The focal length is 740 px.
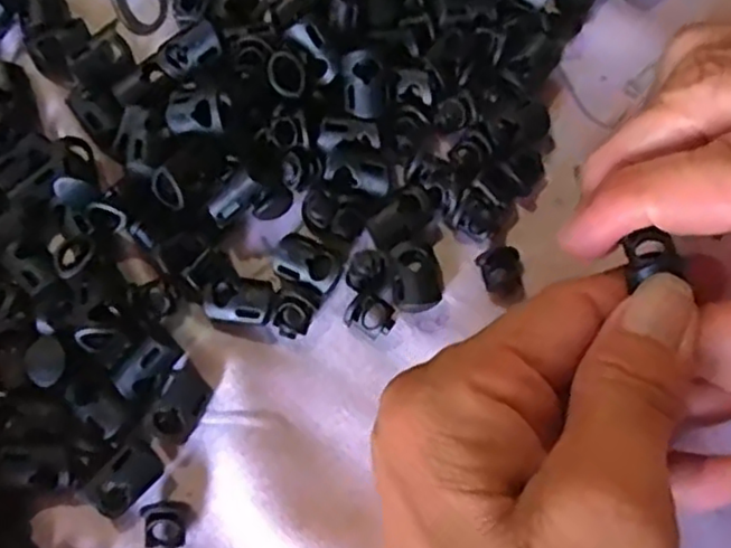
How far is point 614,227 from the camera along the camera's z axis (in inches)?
6.84

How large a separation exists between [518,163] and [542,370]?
86mm

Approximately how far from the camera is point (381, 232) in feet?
0.740

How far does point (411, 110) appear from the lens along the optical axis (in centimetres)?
23.1

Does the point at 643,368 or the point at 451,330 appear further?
the point at 451,330

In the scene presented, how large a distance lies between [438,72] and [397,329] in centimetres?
8.2

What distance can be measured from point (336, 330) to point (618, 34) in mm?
135

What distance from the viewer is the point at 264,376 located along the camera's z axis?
21.9cm

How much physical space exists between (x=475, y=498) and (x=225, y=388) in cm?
9.6

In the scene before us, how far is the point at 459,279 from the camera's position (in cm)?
22.8

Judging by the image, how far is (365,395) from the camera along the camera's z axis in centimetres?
21.9

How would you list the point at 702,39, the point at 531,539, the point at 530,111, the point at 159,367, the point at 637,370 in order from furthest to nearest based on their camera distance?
1. the point at 530,111
2. the point at 159,367
3. the point at 702,39
4. the point at 637,370
5. the point at 531,539

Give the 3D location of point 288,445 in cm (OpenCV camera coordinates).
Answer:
(-2.2, 4.9, 21.2)

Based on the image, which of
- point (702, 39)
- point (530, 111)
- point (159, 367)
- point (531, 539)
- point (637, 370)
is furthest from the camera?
point (530, 111)

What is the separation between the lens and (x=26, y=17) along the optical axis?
0.802 feet

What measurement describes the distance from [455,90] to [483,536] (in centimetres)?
14.4

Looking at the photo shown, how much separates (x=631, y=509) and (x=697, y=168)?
0.076 meters

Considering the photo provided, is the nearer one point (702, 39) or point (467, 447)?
point (467, 447)

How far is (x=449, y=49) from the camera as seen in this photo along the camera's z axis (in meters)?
0.236

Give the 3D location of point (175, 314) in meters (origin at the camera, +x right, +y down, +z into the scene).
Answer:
(-0.056, 0.012, 0.220)

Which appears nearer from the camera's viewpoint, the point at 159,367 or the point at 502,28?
the point at 159,367

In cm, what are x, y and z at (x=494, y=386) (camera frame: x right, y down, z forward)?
(2.7, 2.4, 15.8)

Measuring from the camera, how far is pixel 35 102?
0.240 meters
